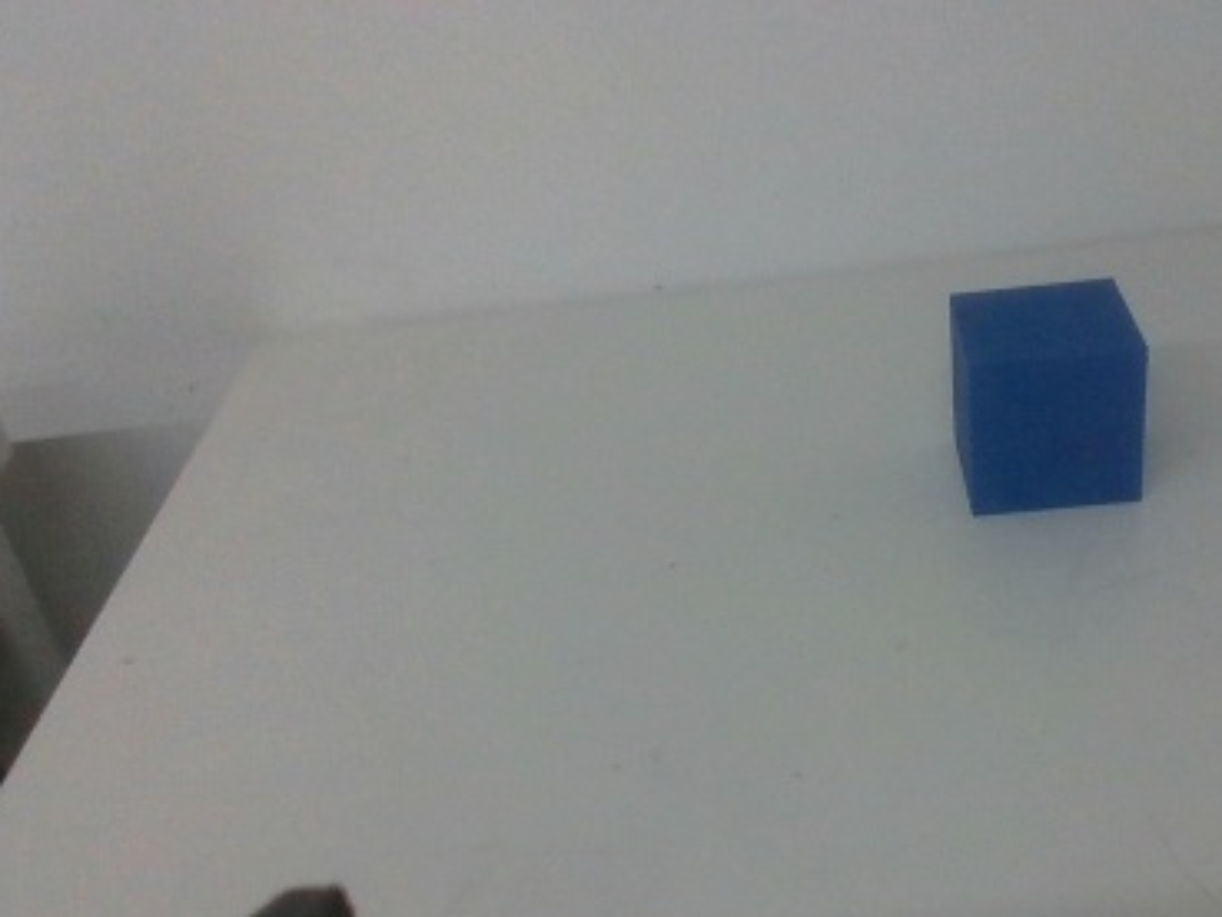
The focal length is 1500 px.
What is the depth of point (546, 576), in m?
0.450
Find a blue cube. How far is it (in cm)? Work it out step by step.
Pixel: (1050, 350)
Edges: (1042, 288), (1062, 507)
Apparent span = √((1062 − 1042)² + (507 − 288)²) = 220 px
True span ≈ 6.6 cm
Depth = focal length × true span / apparent span = 1500 × 6.6 / 220 = 45.0 cm
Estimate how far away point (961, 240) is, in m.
0.617
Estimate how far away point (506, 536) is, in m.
0.474
